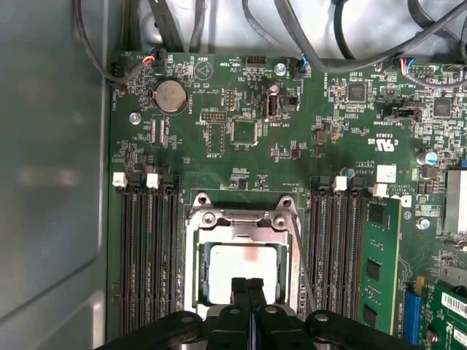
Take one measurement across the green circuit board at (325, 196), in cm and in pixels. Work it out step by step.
Physical span: about 22.4 cm
Opposite edges: (109, 196), (444, 196)
Span in the image = 444 - 109 = 335 px
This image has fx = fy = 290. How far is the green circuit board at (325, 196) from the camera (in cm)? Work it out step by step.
Depth = focal length * physical span / span in the image = 290 * 22.4 / 335 = 19.4 cm
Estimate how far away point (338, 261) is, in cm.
19.2
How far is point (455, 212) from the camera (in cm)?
18.4
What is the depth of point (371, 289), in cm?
17.7
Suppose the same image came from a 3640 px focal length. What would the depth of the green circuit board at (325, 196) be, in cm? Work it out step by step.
Depth = focal length * physical span / span in the image = 3640 * 22.4 / 335 = 243.4 cm
